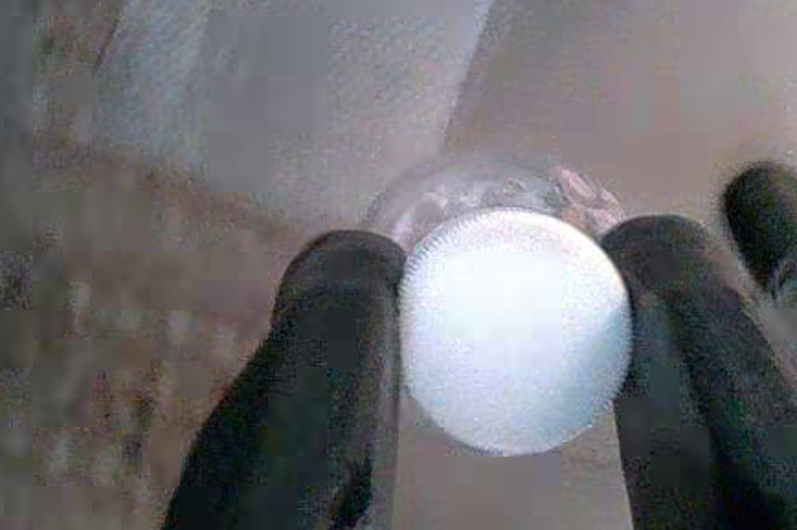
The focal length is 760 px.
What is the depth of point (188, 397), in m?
0.729
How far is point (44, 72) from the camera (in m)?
0.687
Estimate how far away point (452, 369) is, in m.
0.088
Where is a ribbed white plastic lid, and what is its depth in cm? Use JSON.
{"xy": [515, 314], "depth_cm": 8.6}
